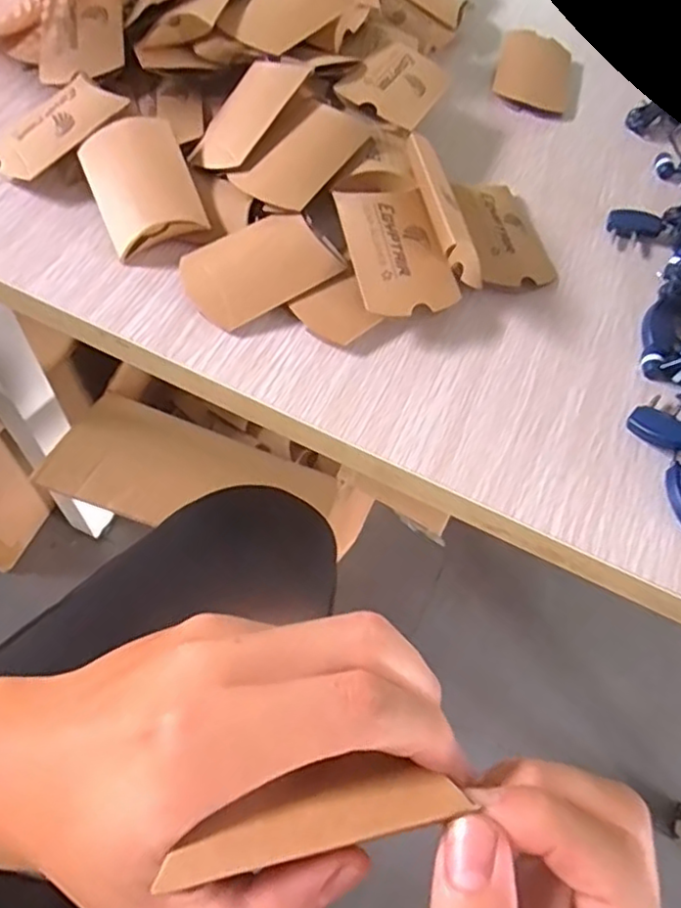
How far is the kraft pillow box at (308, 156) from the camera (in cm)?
39.0
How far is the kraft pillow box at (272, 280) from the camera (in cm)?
37.2
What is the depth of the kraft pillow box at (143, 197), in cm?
38.7
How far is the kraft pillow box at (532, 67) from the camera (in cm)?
50.6
